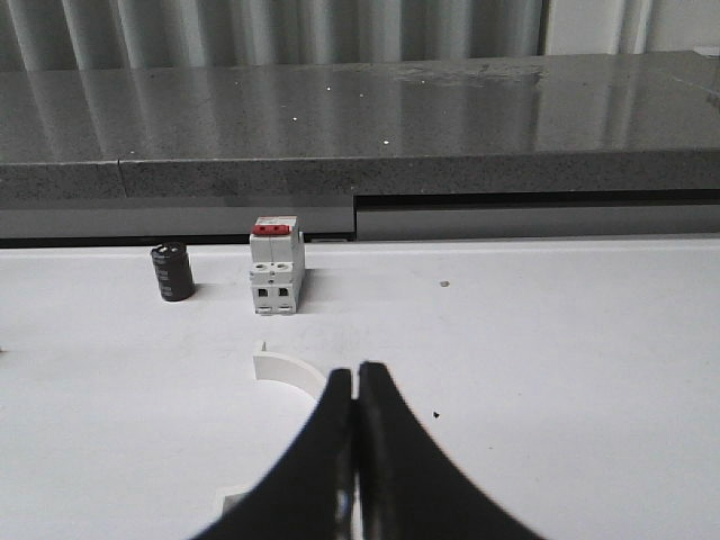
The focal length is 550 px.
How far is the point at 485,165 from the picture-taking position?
53.3 cm

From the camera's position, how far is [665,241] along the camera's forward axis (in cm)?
56.3

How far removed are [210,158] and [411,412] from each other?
0.499m

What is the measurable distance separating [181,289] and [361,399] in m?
0.430

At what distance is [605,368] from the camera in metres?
0.396

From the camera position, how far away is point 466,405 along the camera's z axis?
1.211ft

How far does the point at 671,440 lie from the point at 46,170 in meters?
0.575

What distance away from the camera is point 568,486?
1.016 ft

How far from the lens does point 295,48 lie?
105.0 cm

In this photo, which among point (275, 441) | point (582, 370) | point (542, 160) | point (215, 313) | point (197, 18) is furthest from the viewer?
point (197, 18)

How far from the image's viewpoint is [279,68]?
1.009m

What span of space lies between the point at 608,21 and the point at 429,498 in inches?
44.59

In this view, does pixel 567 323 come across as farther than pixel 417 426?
Yes

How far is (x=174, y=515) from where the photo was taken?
30.5cm

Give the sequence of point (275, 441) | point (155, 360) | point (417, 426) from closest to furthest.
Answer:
point (417, 426) < point (275, 441) < point (155, 360)

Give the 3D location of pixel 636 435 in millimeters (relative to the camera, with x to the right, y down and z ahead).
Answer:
(170, 109, 341)

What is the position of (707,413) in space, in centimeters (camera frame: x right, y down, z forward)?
(22.2, 9.9, 35.4)

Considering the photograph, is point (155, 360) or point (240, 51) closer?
point (155, 360)

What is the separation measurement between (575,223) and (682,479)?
1.039 feet

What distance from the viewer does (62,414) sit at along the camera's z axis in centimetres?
38.1

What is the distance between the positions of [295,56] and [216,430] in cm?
85.4

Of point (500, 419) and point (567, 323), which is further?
point (567, 323)

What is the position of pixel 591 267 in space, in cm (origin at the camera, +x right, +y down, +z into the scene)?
(22.1, 1.0, 52.4)
